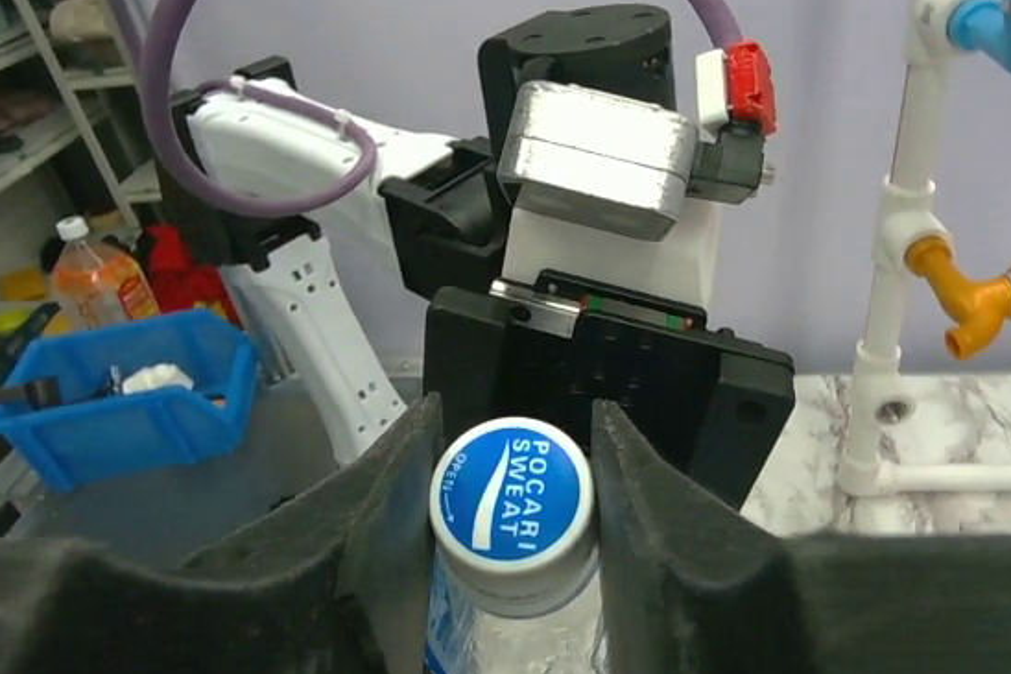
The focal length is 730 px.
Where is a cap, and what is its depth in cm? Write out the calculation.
Position in the image: (511, 482)
Edge pixels: (507, 417), (518, 617)
Size in the image = √((518 − 507)² + (617 − 417)²) = 200 px
Physical size ≈ 3.4 cm
Depth = focal length × physical size / size in the image = 730 × 3.4 / 200 = 12.4 cm
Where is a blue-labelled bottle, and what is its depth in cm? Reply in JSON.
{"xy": [515, 619], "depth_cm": 12.8}
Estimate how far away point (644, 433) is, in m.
0.213
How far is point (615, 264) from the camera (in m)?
0.201
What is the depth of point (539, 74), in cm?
23.1
